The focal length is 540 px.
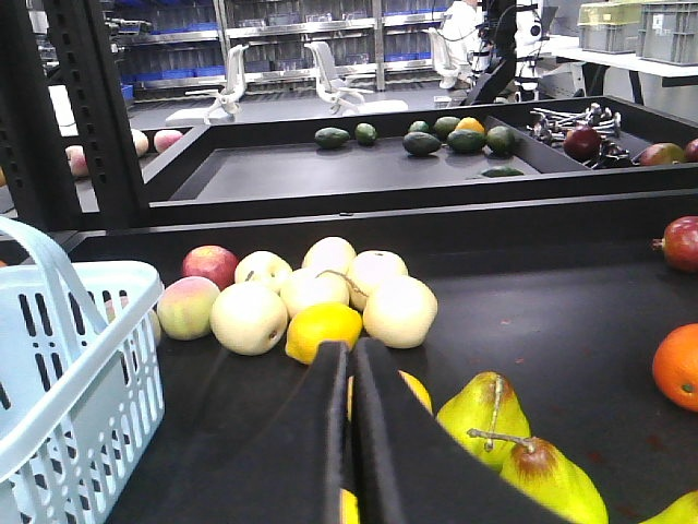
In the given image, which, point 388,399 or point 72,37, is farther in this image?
point 72,37

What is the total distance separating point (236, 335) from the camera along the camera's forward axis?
59.6 cm

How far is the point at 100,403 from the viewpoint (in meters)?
0.399

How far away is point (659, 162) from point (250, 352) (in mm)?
839

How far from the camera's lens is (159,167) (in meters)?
1.164

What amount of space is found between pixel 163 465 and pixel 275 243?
0.407 m

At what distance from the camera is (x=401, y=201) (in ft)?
3.019

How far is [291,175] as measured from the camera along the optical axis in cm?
128.8

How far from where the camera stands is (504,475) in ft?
1.170

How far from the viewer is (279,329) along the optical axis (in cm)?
62.1

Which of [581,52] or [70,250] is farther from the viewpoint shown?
[581,52]

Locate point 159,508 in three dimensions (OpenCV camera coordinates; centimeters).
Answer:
(-15.0, 21.0, 43.6)

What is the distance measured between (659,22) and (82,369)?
8.274 ft

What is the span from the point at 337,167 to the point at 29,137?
0.681m

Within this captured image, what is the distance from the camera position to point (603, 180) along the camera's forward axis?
91.1cm

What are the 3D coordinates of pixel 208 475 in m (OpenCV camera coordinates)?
(-0.118, 0.197, 0.465)

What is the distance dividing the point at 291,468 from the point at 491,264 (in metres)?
0.757

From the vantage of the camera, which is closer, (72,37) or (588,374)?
(588,374)

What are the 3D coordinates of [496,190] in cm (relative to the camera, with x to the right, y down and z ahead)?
(25.4, -9.3, 91.5)

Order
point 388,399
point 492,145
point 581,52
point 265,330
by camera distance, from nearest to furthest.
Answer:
point 388,399 < point 265,330 < point 492,145 < point 581,52

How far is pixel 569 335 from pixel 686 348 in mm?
148

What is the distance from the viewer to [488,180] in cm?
91.9

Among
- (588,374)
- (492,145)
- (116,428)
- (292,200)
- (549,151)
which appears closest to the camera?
(116,428)
